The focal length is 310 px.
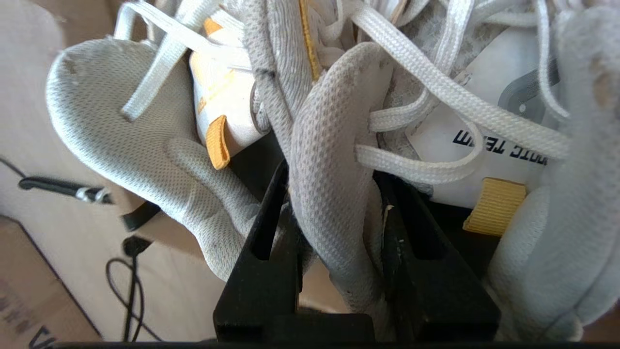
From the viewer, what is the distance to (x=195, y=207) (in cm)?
13.6

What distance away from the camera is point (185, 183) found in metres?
0.136

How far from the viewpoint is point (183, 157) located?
13.8cm

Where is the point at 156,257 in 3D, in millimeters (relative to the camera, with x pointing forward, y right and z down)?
(587, -293, 154)

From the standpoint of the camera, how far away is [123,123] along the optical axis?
124mm

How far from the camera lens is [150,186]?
128mm

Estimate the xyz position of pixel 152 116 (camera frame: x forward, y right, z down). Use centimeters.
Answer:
(13.5, -6.9, -2.5)

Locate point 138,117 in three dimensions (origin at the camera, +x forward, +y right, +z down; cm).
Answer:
(12.9, -7.2, -2.4)

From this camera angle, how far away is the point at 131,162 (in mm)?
124

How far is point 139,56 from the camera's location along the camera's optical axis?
131mm

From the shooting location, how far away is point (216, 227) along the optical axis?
13.9cm

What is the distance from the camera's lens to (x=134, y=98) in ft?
0.415
